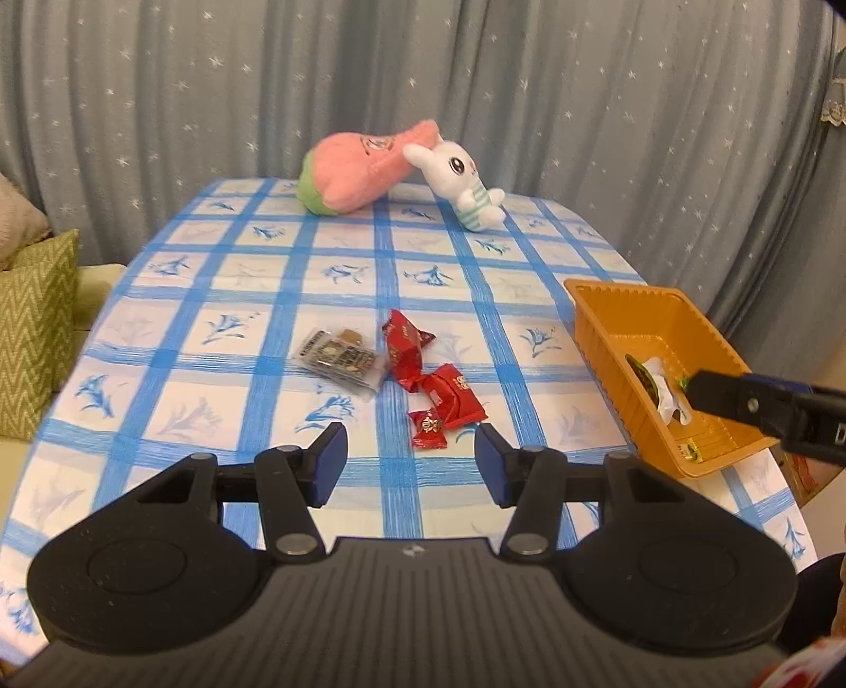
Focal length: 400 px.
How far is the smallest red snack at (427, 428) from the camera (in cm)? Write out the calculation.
True span ≈ 3.1 cm
Edges: (425, 410), (430, 448)
Span in pixels = √((430 − 425)² + (448 − 410)²) = 38 px
Depth = focal length × true span / span in pixels = 400 × 3.1 / 38 = 32.6 cm
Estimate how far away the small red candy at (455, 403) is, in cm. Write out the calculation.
True span ≈ 5.5 cm
Edges: (435, 370), (467, 423)
Span in pixels = √((467 − 435)² + (423 − 370)²) = 62 px
Depth = focal length × true span / span in pixels = 400 × 5.5 / 62 = 35.5 cm
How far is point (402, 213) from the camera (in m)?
0.673
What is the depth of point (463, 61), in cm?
66.6
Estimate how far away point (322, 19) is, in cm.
59.0
